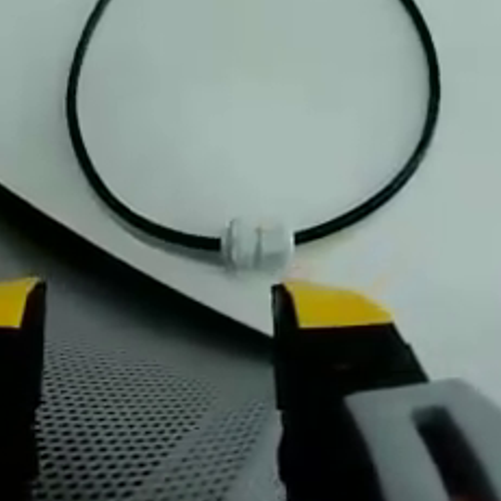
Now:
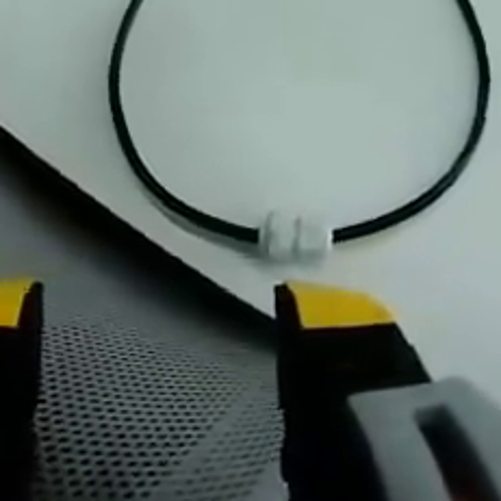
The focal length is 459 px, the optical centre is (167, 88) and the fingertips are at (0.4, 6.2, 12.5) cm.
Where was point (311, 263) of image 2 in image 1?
[275, 267]
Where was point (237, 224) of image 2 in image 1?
[199, 235]
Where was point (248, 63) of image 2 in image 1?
[200, 80]
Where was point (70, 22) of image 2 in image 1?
[25, 53]
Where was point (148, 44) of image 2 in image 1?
[103, 68]
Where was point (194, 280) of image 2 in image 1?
[160, 292]
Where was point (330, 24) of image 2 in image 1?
[279, 38]
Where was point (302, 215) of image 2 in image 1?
[262, 222]
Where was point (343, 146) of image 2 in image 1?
[297, 152]
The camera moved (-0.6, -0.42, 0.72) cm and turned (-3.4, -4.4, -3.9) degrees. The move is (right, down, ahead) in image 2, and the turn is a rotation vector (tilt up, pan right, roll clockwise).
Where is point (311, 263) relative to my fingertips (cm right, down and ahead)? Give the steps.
Match in image 1: (275, 267)
Lens distortion: too large to triangulate
Depth by eye ≈ 19.3 cm
Right of the camera ≈ 6.6 cm
Down from the camera ≈ 8.1 cm
Offset = (right, down, depth) − fingertips = (6.6, 8.1, 19.3) − (0.4, 6.2, 12.5) = (6.2, 1.9, 6.8) cm
Between the fingers? no
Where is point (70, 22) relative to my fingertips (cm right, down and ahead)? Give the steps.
Match in image 1: (25, 53)
Lens distortion: small
Without the rotation = (25, 53) rotated by (3.4, 4.4, 3.9) degrees = (66, 18)
Parallax in x = 66 − 70 = -4 px, too small to triangulate
Depth by eye ≈ 31.5 cm
Right of the camera ≈ -6.8 cm
Down from the camera ≈ -4.6 cm
Offset = (right, down, depth) − fingertips = (-6.8, -4.6, 31.5) − (0.4, 6.2, 12.5) = (-7.2, -10.8, 19.0) cm
Between the fingers? no
